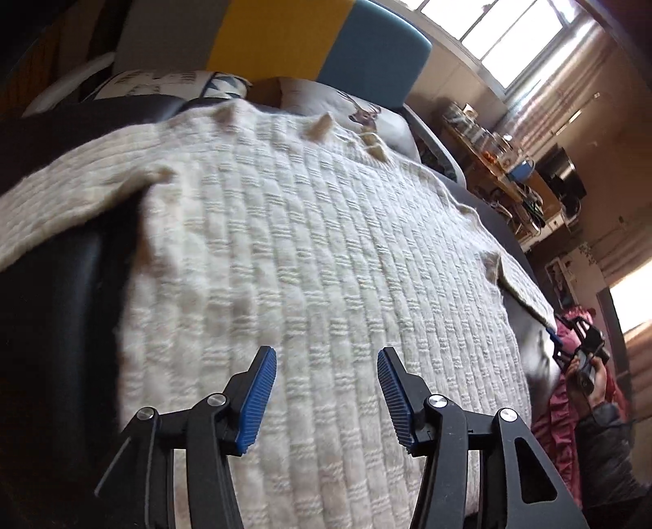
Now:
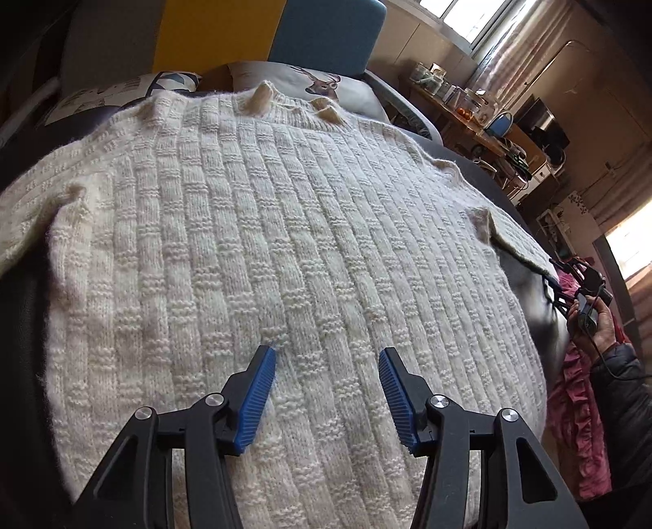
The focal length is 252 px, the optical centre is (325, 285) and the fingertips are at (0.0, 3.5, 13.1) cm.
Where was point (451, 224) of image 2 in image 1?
[466, 264]
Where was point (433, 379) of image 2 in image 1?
[442, 382]
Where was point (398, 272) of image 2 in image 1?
[423, 296]
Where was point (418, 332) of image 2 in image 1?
[434, 344]
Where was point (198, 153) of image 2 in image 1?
[273, 168]
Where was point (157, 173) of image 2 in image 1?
[240, 178]
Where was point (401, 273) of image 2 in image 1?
[425, 297]
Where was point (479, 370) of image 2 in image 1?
[476, 383]
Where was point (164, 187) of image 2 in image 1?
[248, 192]
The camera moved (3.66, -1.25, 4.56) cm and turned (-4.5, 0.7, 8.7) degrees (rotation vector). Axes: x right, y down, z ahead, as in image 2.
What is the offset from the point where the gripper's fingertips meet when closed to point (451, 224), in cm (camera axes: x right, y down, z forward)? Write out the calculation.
In image 1: (466, 264)
Lens distortion: too large to triangulate
Estimated depth ~ 27.6 cm
Right of the camera ~ 15.4 cm
Down from the camera ~ -7.5 cm
Offset = (right, down, depth) - fingertips = (15.4, -7.5, 27.6) - (0.0, 3.5, 13.1) = (15.4, -11.0, 14.5) cm
If I closed now, would that point be between the fingertips? no
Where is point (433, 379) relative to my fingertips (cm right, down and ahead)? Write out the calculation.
In image 1: (442, 382)
Lens distortion: noticeable, but triangulation still works here
Without the rotation = (442, 382) rotated by (4.5, -0.7, -8.7) degrees = (447, 342)
Shift in y = 342 - 379 = -37 px
Pixels from centre = 342 - 285 = 57 px
Depth = (focal length * move down - pixels from centre * move ahead) / shift = (252 * (-1.25) - 57 * 4.56) / (-37) = (-315 - 259.92) / (-37) = -574.92 / (-37) = 15.5 cm
Right of the camera ~ 7.5 cm
Down from the camera ~ 6.5 cm
Offset = (right, down, depth) - fingertips = (7.5, 6.5, 15.5) - (0.0, 3.5, 13.1) = (7.5, 3.0, 2.4) cm
If I closed now, would that point be between the fingertips? no
